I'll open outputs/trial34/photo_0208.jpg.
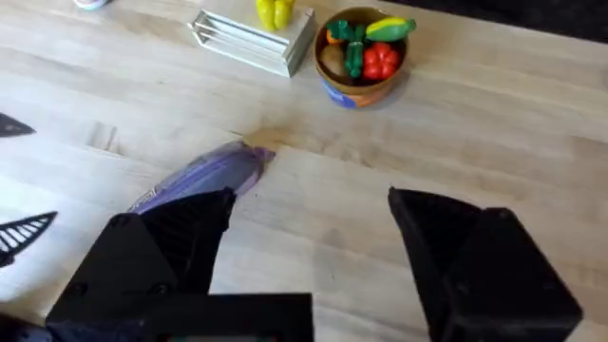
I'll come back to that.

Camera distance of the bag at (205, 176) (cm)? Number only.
50.6
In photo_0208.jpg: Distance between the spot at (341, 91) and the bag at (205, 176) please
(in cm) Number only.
23.3
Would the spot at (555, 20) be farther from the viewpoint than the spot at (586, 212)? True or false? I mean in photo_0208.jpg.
true
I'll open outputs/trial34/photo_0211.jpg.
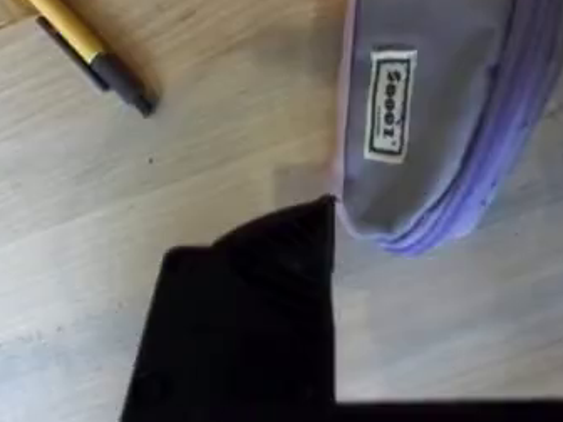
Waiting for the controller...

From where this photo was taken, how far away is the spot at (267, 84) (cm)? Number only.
27.9
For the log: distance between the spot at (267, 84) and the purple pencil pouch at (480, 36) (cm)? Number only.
11.8
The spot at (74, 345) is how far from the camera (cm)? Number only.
31.1
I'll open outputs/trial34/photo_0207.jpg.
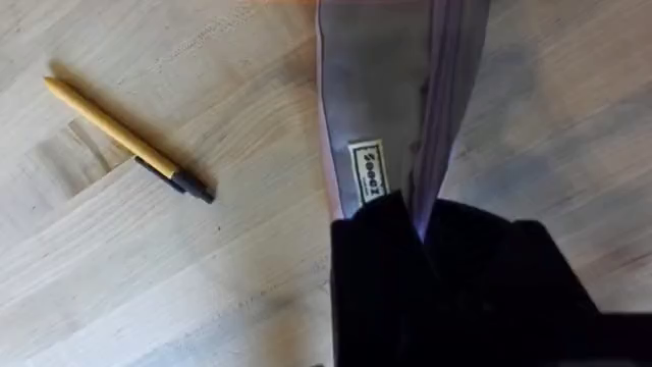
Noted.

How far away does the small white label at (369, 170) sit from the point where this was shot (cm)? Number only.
22.3
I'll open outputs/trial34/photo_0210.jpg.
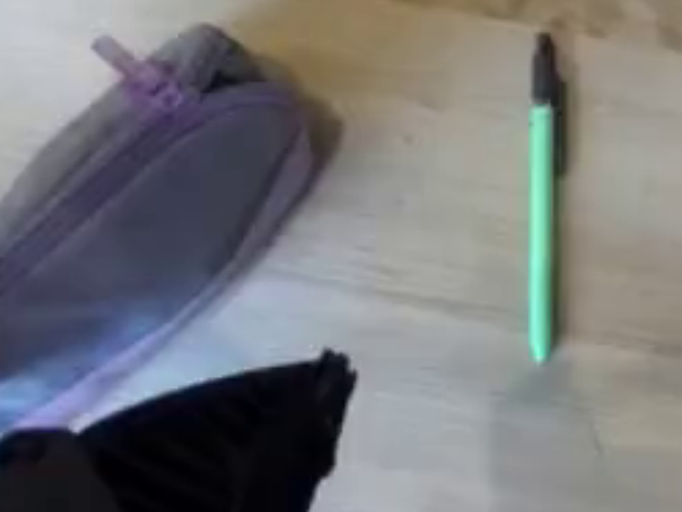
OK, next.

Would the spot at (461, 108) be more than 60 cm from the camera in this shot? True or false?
false
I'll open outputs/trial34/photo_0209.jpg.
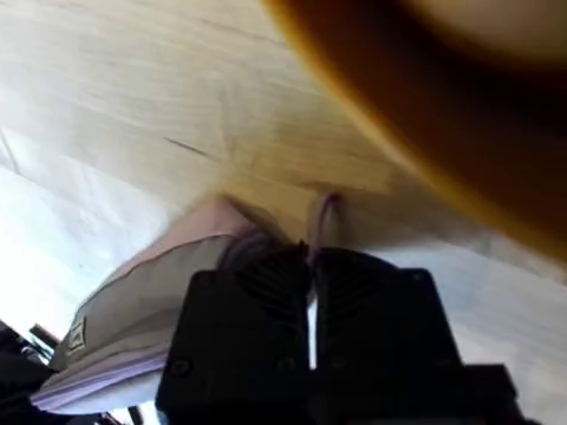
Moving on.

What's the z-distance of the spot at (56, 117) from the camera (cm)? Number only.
29.3
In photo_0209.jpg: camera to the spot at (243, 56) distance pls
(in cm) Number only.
17.9
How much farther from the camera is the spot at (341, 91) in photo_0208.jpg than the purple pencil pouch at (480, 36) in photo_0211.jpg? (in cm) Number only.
32.5
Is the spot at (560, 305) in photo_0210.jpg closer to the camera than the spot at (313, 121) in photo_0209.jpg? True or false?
false
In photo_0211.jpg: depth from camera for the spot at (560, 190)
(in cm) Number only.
27.1
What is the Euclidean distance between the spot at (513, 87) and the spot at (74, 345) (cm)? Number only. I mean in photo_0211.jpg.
23.9
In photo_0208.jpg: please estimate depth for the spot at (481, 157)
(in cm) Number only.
54.9
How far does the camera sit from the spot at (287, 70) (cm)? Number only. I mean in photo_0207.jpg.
25.8
